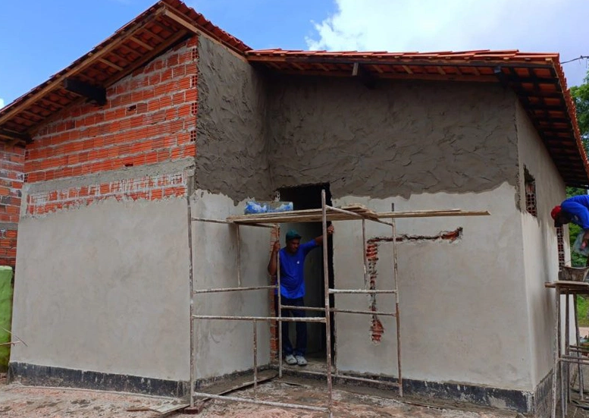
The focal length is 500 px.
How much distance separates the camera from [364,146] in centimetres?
685

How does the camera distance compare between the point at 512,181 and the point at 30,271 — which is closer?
the point at 512,181

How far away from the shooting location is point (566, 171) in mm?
11092

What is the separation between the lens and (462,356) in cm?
598

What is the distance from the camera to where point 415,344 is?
6.25m

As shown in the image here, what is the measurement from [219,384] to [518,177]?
4400 mm

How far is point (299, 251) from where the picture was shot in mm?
7295

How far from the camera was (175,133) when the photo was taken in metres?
6.41

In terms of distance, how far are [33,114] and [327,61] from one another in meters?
4.49

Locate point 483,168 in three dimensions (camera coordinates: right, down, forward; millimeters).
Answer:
(2294, -489, 6108)

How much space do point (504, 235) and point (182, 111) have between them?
13.9 ft

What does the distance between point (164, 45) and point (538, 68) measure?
4.54 metres

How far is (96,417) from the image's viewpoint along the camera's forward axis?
5.60m

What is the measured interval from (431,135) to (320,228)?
2.81 m

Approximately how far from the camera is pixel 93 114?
7226 mm

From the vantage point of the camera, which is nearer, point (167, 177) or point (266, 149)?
point (167, 177)

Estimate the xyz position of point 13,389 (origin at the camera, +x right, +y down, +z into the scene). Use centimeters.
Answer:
(-401, 257, 708)

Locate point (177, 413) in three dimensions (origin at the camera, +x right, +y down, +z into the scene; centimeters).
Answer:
(-128, 224, 549)

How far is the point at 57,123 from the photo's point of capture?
7586 millimetres

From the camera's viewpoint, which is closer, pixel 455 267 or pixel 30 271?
pixel 455 267

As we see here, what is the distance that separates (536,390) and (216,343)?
3820 millimetres
